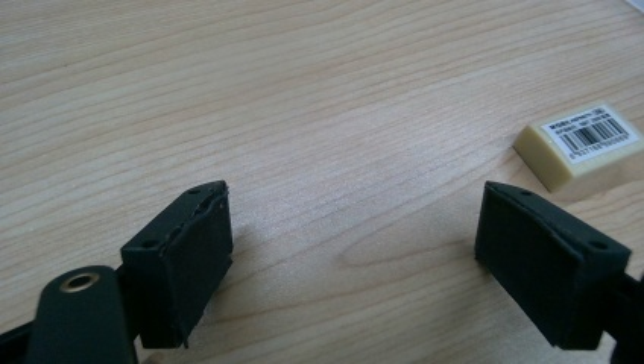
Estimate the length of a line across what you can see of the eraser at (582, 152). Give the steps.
Real size ≈ 2.2 cm
Endpoints: (568, 116), (592, 176)
Apparent size = √((592 − 568)² + (176 − 116)²) = 65 px
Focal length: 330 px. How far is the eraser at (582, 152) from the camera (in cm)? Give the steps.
Depth = focal length × real size / apparent size = 330 × 2.2 / 65 = 11.2 cm
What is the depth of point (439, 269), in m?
0.101
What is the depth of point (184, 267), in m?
0.067
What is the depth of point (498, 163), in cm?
11.9
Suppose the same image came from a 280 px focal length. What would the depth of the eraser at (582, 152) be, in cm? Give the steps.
Depth = focal length × real size / apparent size = 280 × 2.2 / 65 = 9.5 cm
